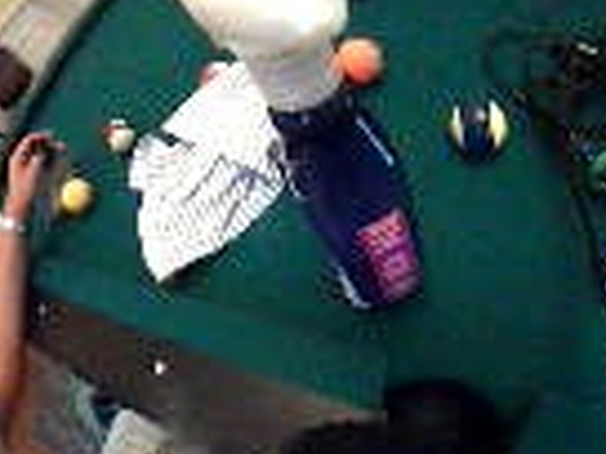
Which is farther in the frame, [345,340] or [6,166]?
[6,166]

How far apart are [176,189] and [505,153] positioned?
396 mm

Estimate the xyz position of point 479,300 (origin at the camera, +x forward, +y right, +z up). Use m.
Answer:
(0.300, 0.165, -0.062)

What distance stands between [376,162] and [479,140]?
0.21 meters

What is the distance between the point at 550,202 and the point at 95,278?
0.55 meters

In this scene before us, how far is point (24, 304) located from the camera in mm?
461

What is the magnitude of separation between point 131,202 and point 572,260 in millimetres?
573

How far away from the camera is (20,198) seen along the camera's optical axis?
1.516ft

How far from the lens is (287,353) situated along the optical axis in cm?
29.5

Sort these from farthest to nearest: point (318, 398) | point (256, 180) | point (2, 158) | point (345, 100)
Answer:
1. point (2, 158)
2. point (256, 180)
3. point (318, 398)
4. point (345, 100)

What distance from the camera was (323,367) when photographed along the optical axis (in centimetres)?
28.0

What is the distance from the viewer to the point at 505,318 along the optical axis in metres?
0.28

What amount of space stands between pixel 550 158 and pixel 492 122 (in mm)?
88

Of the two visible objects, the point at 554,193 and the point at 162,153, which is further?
the point at 162,153

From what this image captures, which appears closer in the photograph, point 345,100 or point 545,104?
point 345,100

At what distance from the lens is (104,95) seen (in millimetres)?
702

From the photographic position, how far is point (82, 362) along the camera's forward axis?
37.7cm

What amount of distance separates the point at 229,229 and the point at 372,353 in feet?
0.76

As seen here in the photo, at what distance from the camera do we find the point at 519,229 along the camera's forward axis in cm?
31.4

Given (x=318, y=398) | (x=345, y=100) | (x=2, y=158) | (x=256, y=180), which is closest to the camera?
(x=345, y=100)

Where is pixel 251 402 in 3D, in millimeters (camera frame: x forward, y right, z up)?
(286, -46, -160)

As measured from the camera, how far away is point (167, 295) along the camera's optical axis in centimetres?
36.6

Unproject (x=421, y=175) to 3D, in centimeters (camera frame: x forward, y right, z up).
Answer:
(37.1, 12.6, 5.8)
